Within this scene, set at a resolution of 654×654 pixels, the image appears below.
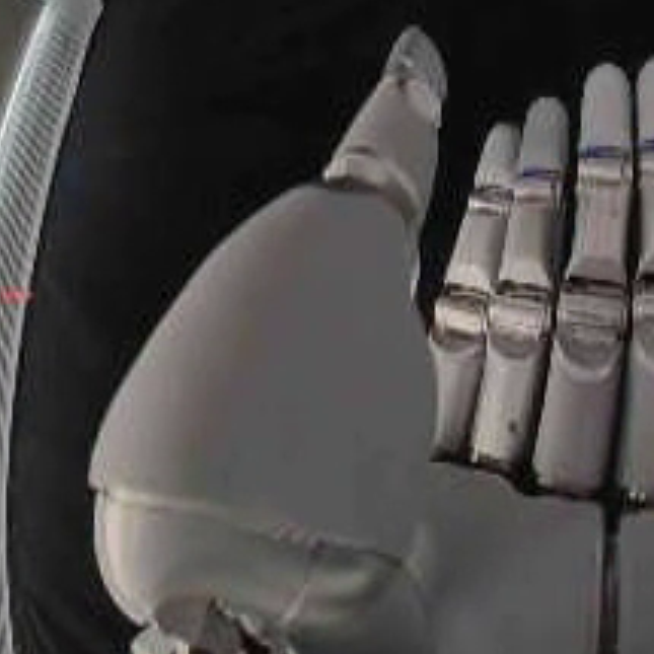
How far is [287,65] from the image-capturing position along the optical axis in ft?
2.505

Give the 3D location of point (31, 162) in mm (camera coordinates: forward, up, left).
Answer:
(1252, 419, 1103)

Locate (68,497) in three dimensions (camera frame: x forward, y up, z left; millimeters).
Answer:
(990, -393, 696)

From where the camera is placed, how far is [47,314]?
3.814ft

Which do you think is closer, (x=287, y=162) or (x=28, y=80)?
(x=287, y=162)

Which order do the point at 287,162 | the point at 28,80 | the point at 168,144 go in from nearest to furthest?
the point at 287,162 < the point at 168,144 < the point at 28,80

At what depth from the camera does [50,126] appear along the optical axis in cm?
128.8

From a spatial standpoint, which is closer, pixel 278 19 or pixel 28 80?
pixel 278 19

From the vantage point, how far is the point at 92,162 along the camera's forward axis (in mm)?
1143

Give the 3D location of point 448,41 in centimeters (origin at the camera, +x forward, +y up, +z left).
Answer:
(58.7, 38.0, -20.0)

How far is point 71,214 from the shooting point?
1168mm

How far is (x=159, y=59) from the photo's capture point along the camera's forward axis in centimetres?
102.4

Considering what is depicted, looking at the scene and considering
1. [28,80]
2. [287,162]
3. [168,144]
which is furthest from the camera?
[28,80]

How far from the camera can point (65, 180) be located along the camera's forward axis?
48.58 inches

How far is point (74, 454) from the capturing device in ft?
3.247

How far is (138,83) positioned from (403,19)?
33.11 inches

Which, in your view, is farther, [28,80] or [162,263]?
[28,80]

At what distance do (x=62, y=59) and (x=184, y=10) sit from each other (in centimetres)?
68.6

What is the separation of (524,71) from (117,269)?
3.222 ft

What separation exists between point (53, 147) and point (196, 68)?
0.805 metres

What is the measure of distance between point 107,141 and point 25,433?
799 millimetres

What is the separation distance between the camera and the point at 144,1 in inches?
45.05

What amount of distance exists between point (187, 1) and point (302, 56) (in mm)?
549
